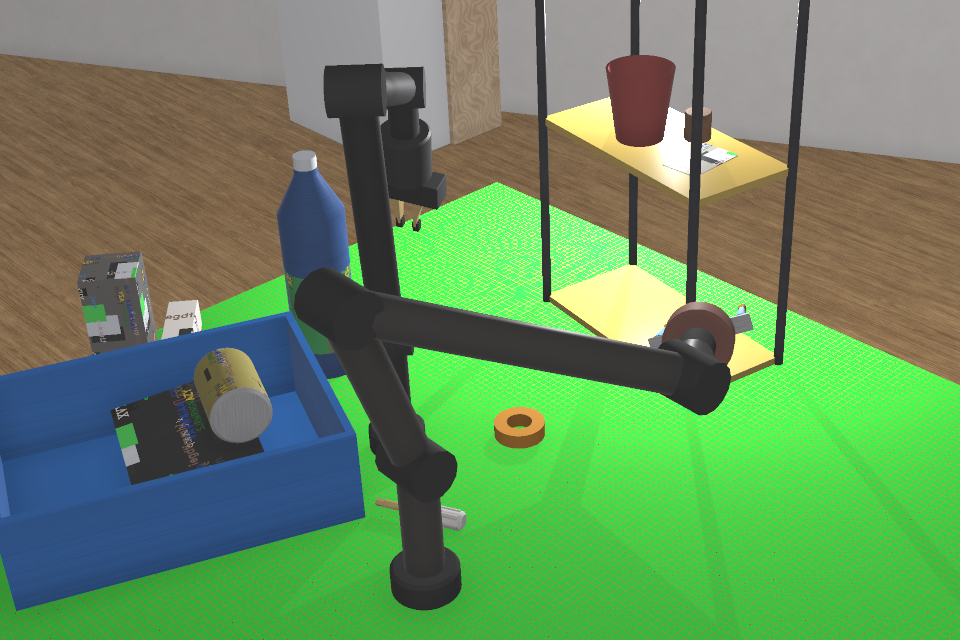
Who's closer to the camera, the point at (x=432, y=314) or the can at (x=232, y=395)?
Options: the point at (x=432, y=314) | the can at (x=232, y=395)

the point at (x=432, y=314)

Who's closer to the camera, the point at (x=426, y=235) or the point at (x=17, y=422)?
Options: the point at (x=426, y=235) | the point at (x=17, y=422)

the point at (x=17, y=422)

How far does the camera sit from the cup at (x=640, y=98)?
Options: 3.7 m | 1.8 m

1.8 m

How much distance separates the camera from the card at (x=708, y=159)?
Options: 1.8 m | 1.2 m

1.8 m

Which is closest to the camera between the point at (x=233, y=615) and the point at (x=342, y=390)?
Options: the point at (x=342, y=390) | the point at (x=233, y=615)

the point at (x=233, y=615)

